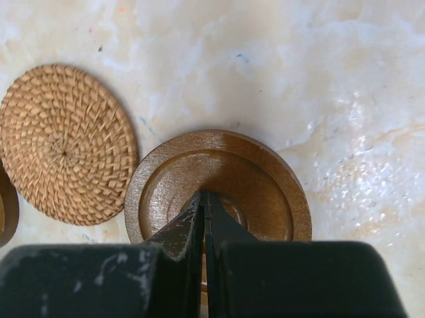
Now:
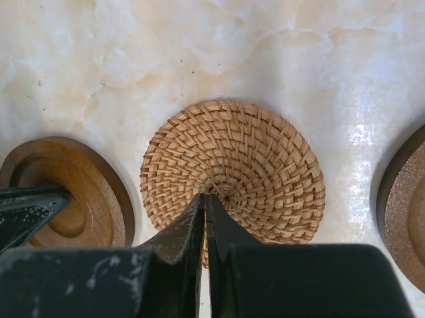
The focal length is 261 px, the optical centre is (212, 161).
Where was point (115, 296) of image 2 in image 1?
on the gripper
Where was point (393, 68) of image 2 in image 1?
out of view
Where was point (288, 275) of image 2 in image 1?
on the gripper
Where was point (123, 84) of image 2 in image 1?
out of view
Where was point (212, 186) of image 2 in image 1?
moved
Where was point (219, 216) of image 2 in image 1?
on the gripper
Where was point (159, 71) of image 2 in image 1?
out of view
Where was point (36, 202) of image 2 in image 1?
out of view
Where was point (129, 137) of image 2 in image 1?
out of view
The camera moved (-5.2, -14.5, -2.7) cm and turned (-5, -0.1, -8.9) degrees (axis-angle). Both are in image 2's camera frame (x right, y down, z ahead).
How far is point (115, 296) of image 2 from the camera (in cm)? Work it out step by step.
Same point in image 1: it moves with the camera, so can't triangulate
Depth by eye: about 3.0 cm
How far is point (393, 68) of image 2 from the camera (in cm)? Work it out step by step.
Same point in image 1: out of view, so can't triangulate
Depth by eye: about 11.4 cm
